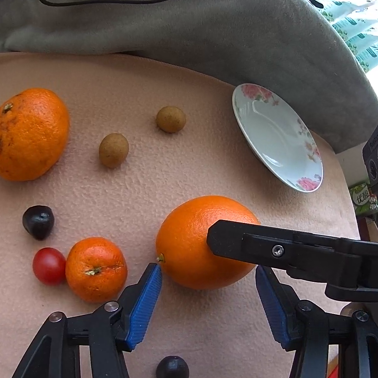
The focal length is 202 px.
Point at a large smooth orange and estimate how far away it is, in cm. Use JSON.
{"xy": [195, 245], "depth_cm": 10.9}
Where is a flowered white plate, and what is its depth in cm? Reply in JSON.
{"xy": [276, 136], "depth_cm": 27.4}
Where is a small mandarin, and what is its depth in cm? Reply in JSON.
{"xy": [95, 269], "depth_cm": 9.4}
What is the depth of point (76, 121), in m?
0.135
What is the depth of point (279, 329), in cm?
7.0
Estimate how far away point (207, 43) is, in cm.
16.0
